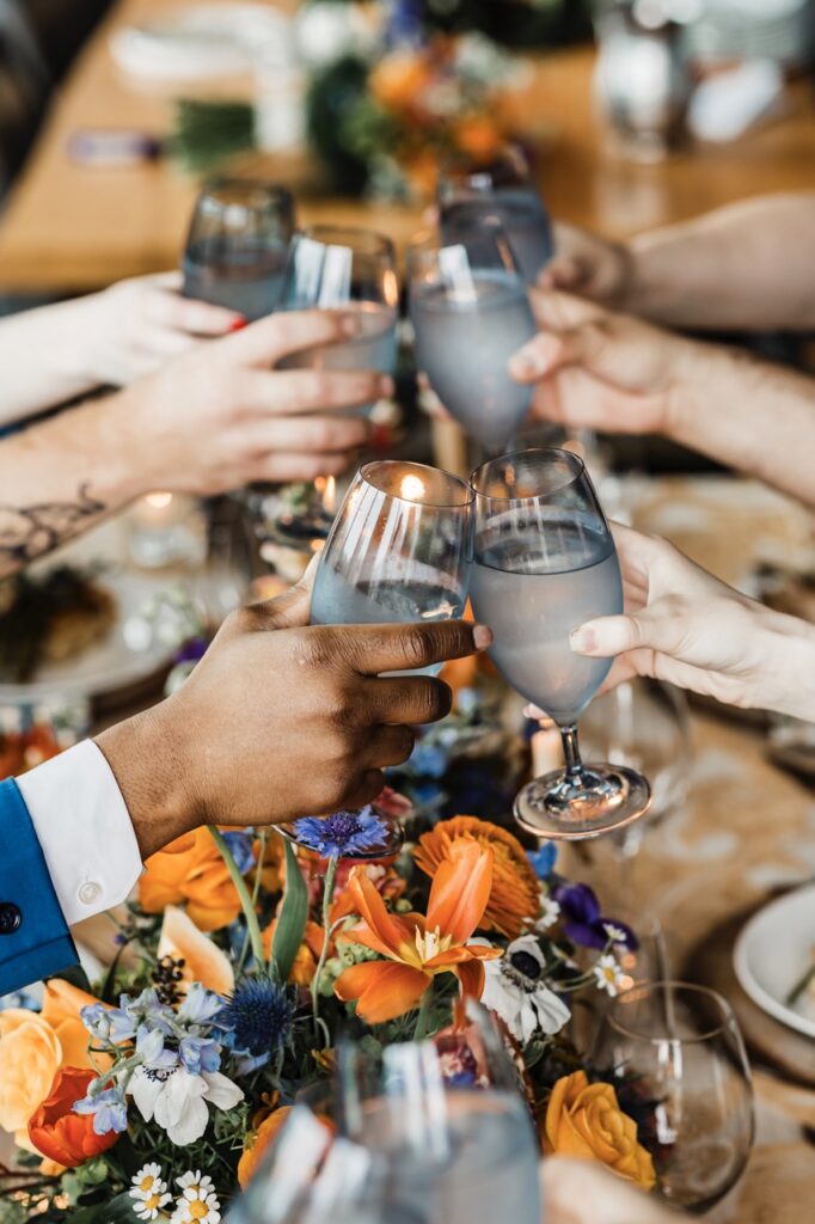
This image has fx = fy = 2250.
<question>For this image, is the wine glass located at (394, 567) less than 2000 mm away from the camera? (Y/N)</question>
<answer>Y.</answer>
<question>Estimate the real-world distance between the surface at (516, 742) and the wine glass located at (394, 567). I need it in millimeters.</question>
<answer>~237 mm.</answer>
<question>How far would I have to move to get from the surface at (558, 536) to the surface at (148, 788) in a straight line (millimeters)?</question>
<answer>~208 mm.</answer>
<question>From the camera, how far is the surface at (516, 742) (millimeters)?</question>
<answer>~1170 mm.</answer>
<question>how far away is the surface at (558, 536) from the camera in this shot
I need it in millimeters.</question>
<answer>~981 mm.</answer>
